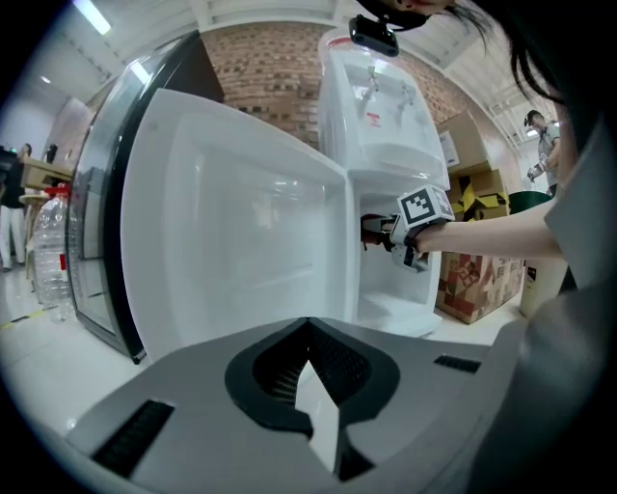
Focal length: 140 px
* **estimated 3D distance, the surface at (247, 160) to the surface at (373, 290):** 20.3 in
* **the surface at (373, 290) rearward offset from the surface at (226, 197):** 13.4 in
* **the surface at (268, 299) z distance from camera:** 7.1 in
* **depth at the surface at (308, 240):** 9.2 in
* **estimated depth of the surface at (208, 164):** 4.5 in
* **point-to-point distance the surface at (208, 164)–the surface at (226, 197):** 1.5 in
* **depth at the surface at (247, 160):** 5.8 in
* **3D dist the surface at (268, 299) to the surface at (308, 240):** 4.2 in
